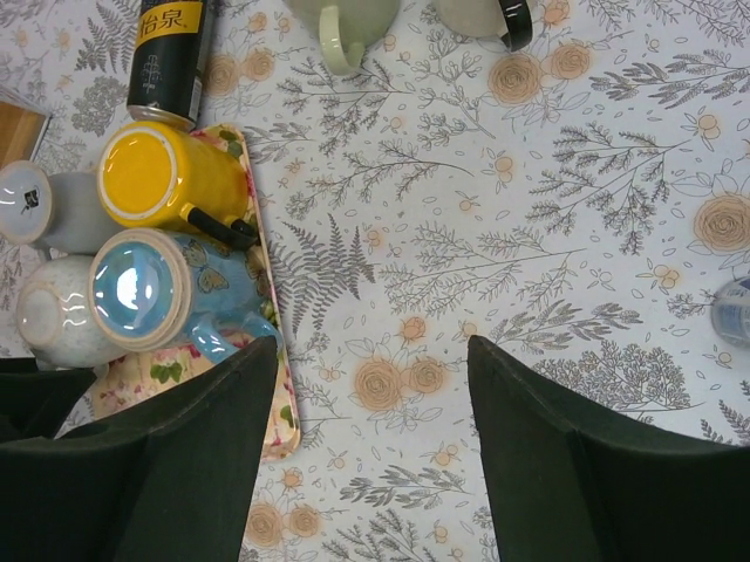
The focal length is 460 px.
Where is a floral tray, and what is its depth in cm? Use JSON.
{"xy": [136, 377], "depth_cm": 44.4}
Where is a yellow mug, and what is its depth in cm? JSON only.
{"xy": [165, 180], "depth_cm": 33.2}
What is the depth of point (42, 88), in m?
0.48
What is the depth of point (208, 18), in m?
0.40
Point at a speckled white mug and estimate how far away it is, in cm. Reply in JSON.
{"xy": [61, 333], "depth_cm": 35.8}
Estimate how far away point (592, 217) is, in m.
0.34
